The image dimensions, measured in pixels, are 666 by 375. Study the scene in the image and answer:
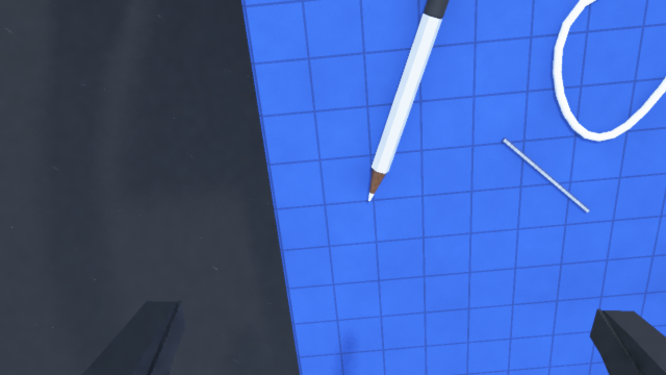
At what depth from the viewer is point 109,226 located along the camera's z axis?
115.0 centimetres

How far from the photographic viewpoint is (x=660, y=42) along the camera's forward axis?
309mm

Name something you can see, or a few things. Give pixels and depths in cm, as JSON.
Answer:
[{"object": "pencil", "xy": [407, 90], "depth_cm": 30.7}]

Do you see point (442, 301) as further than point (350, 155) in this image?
Yes

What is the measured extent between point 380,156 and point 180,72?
775 millimetres

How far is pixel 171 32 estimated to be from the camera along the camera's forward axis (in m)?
0.980

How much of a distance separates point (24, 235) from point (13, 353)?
0.334 metres

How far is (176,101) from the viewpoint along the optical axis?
1035 millimetres

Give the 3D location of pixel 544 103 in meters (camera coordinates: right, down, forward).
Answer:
(0.123, -0.049, 0.323)

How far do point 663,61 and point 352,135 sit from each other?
18.0 cm

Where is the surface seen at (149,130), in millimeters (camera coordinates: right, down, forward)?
(-350, -108, 1059)

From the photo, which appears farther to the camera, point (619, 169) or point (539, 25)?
point (619, 169)

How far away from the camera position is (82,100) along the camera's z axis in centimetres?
103.0

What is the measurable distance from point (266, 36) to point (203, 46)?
29.01 inches

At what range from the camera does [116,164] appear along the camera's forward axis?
42.84 inches

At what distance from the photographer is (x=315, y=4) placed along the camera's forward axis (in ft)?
0.968

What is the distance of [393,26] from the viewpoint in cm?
30.1

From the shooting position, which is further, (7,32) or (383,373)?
(7,32)
